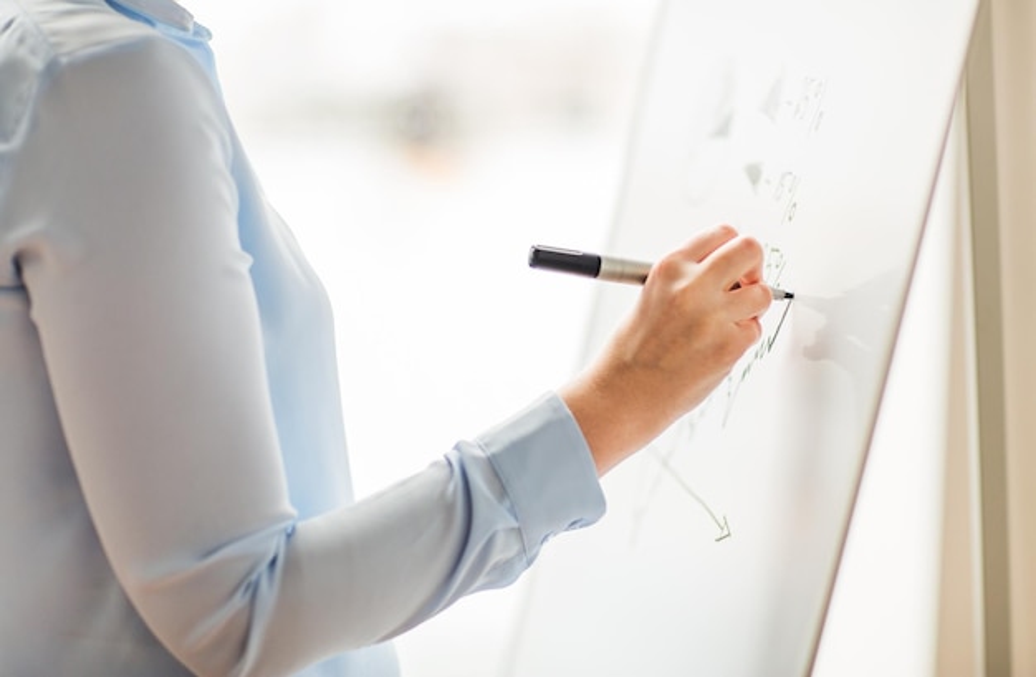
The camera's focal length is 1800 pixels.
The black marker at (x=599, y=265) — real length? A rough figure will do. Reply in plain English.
About 15 centimeters, I think.
